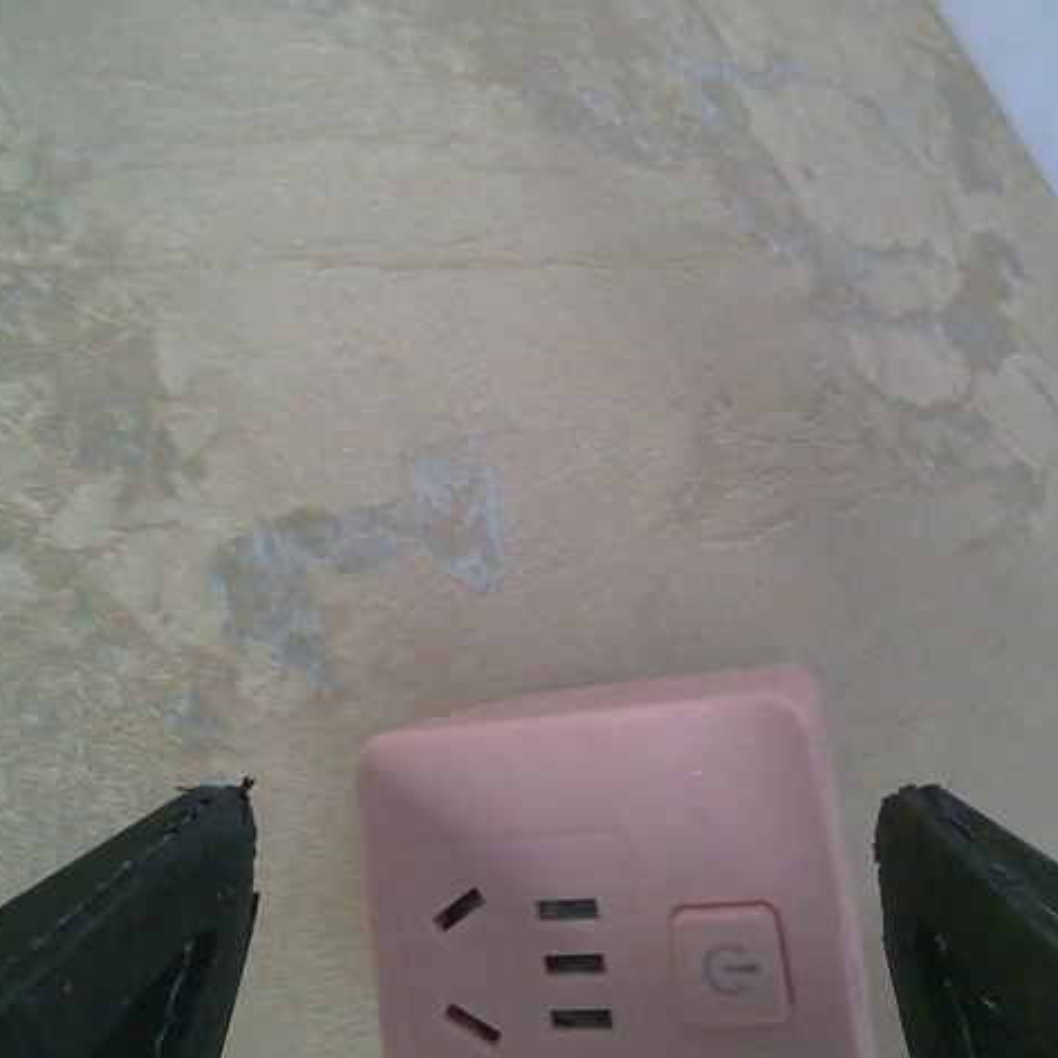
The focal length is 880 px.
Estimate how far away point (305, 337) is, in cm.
16.7
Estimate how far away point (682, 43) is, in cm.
22.1
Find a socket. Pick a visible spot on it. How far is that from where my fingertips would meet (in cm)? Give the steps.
Where the fingertips would meet: pixel (564, 838), depth ≈ 9.6 cm
Socket: pixel (604, 897), depth ≈ 10.0 cm
Forward = object depth - fingertip depth = 10.0 - 9.6 = 0.4 cm
Right of the fingertips ≈ 0.5 cm
Down from the fingertips ≈ 0.8 cm
Straight-line distance = sqrt(forward^2 + right^2 + down^2) = sqrt(0.4^2 + 0.5^2 + 0.8^2) = 1.0 cm
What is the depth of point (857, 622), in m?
0.212
